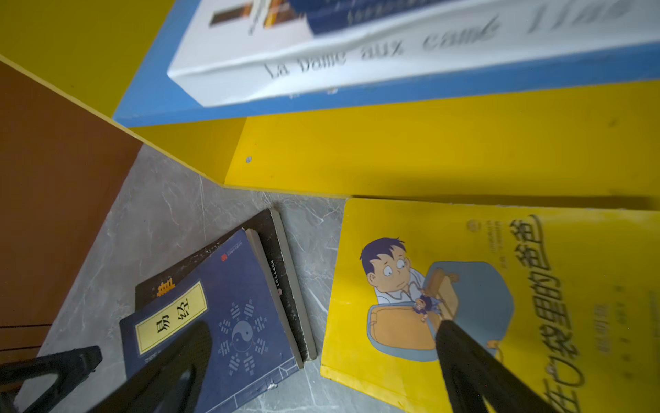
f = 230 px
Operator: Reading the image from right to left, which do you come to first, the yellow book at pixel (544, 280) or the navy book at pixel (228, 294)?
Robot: The yellow book
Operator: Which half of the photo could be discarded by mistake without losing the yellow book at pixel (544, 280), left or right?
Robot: Left
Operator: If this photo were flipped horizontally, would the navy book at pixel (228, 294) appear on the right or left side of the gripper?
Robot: Right
